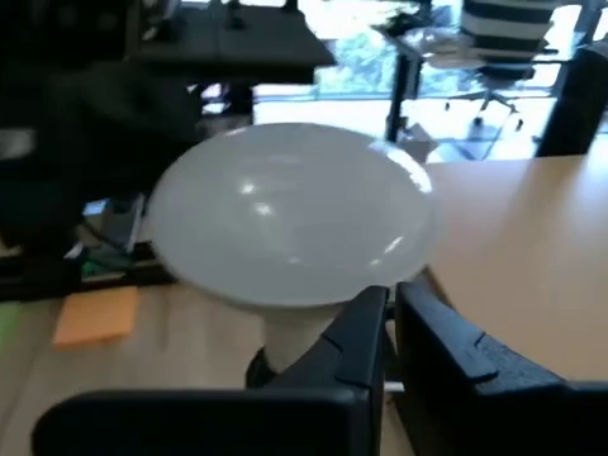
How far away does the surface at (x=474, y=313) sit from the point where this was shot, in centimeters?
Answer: 52 cm
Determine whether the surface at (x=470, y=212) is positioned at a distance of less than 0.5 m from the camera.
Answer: no
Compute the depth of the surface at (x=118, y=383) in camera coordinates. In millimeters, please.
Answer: 438 mm
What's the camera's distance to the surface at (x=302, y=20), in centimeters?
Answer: 103 cm
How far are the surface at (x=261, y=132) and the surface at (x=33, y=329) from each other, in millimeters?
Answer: 471 mm
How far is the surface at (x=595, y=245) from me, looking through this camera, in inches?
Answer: 25 in
